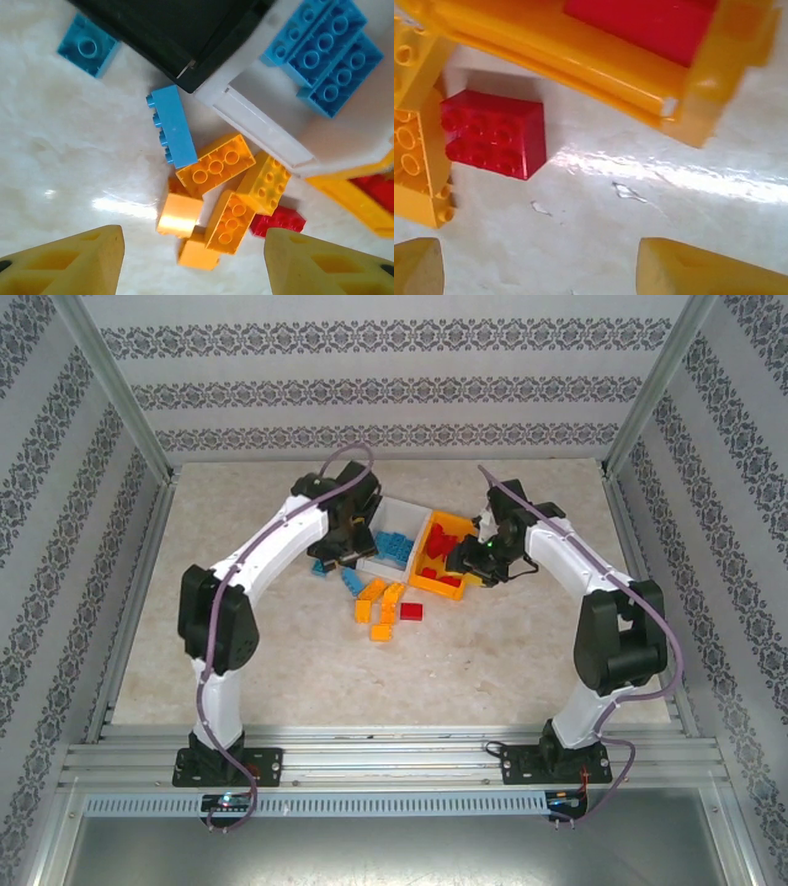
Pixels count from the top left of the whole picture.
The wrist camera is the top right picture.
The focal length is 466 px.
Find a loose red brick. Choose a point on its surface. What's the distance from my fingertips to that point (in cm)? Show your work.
Where the fingertips would meet: at (540, 260), depth ≈ 9.3 cm
Loose red brick: at (495, 131), depth ≈ 20.9 cm
Forward = object depth − fingertip depth = 20.9 − 9.3 = 11.6 cm
Right of the fingertips ≈ -1.9 cm
Down from the fingertips ≈ -1.5 cm
Total distance = √(forward² + right² + down²) = √(11.6² + (-1.9)² + (-1.5)²) = 11.8 cm
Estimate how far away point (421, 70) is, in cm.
21.2
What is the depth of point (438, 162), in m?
0.248
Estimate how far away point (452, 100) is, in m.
0.227
